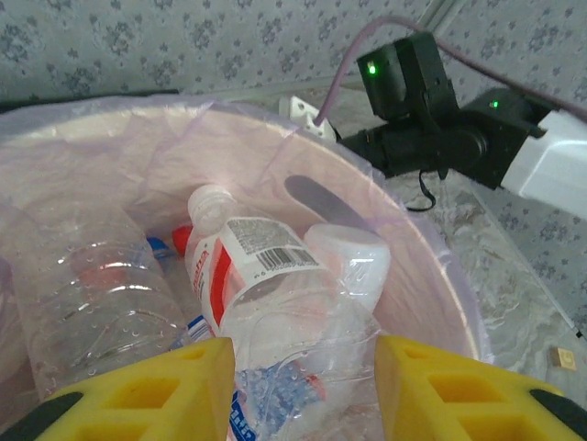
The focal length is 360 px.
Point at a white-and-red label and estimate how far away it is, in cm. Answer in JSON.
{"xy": [253, 250], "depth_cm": 16.6}
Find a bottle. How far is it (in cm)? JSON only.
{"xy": [98, 310], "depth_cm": 16.4}
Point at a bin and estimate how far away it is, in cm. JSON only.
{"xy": [135, 152], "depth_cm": 20.0}
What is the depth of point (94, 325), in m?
0.159
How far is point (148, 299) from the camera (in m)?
0.178
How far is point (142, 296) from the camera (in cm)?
17.7
